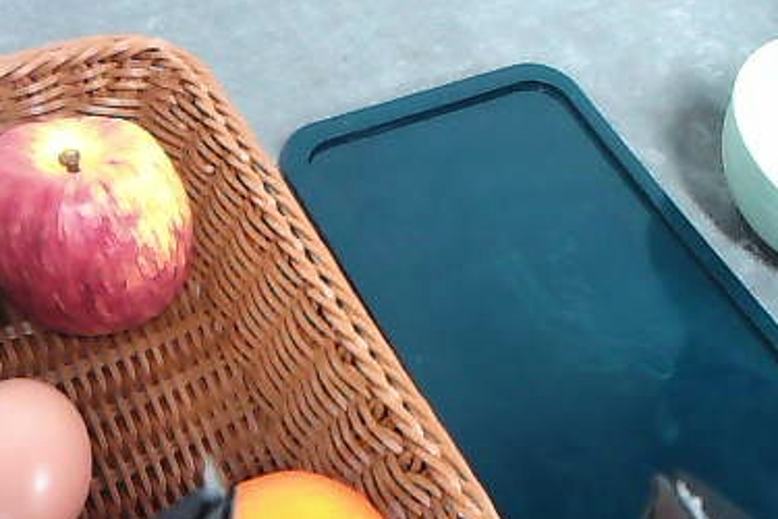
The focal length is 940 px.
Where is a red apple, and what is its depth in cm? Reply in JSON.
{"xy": [77, 198], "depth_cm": 30.5}
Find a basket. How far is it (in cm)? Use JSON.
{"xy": [266, 372], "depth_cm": 34.9}
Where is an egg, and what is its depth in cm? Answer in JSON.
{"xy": [17, 455], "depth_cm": 28.6}
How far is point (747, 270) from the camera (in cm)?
45.2
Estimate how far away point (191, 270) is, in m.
0.377
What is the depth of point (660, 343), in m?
0.412
